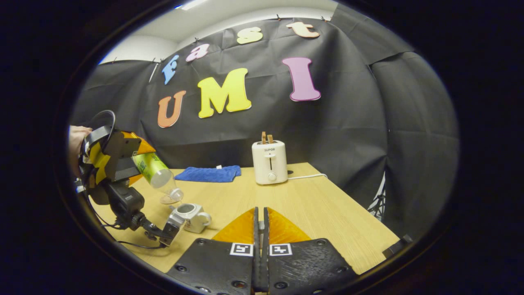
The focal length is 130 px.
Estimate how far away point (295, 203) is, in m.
0.324
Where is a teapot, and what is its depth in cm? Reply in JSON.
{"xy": [191, 213], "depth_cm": 20.0}
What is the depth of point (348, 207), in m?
0.243
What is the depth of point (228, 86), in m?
0.691
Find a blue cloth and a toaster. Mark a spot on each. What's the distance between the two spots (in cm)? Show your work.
Blue cloth: at (208, 173), depth ≈ 63.6 cm
Toaster: at (269, 161), depth ≈ 46.9 cm
Gap across the image ≈ 32.1 cm
Depth gap = 63.6 − 46.9 = 16.7 cm
Total distance = √(gap across the image² + depth gap²) = √(32.1² + 16.7²) = 36.2 cm
